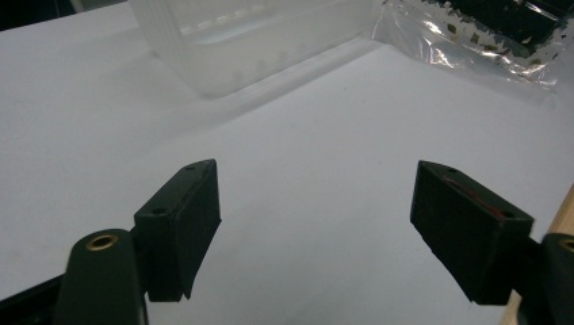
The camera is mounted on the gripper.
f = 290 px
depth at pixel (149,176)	194mm
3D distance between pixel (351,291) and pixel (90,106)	245mm
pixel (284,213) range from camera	177mm
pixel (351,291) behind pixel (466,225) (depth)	72mm
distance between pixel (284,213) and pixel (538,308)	129mm
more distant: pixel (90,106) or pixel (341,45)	pixel (341,45)
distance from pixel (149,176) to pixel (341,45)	238mm
